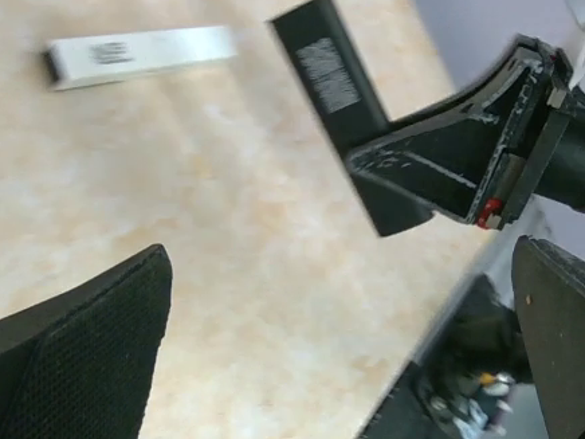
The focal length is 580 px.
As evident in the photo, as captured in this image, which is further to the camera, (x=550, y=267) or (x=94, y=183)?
(x=94, y=183)

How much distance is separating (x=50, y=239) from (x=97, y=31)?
0.159 m

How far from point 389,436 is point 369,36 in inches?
16.85

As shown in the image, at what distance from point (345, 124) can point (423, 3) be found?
49.0cm

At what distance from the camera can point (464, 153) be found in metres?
0.317

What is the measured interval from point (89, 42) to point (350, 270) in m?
0.304

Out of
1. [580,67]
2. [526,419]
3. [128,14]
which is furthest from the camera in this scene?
[526,419]

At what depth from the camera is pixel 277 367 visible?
483mm

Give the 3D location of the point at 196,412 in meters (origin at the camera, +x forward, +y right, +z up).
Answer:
(0.431, -0.067, -0.137)

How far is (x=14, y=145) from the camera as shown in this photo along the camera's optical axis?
1.256 feet

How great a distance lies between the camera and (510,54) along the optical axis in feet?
0.989

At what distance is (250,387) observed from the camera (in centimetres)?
46.3

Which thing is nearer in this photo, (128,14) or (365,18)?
(128,14)

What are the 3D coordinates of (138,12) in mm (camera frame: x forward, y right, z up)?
(461, -120, 164)

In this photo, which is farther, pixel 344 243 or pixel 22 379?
pixel 344 243

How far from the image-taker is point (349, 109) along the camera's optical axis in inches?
13.34

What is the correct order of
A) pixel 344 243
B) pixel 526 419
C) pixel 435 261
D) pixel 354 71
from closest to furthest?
pixel 354 71, pixel 344 243, pixel 435 261, pixel 526 419

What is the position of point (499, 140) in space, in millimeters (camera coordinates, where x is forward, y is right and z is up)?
(298, 111, 42)

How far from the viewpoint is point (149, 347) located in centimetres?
13.3

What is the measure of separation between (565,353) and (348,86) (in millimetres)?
245

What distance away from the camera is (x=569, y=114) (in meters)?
0.273

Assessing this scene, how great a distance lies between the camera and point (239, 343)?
46.5 centimetres
